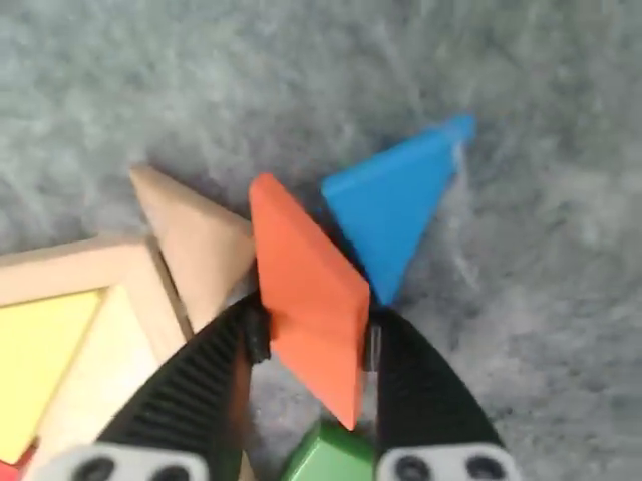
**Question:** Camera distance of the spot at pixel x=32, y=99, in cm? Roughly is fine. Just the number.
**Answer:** 10

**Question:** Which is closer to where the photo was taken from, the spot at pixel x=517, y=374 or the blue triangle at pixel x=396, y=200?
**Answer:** blue triangle at pixel x=396, y=200

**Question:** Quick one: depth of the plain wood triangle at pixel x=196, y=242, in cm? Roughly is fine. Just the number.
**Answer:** 11

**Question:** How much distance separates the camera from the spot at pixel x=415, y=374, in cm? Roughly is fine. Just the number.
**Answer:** 10

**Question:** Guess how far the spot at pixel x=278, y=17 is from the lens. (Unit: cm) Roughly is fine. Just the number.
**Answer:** 9

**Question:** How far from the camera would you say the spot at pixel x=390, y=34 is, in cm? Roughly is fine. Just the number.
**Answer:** 9

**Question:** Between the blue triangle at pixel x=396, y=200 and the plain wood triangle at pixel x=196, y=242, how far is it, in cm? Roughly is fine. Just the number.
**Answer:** 5

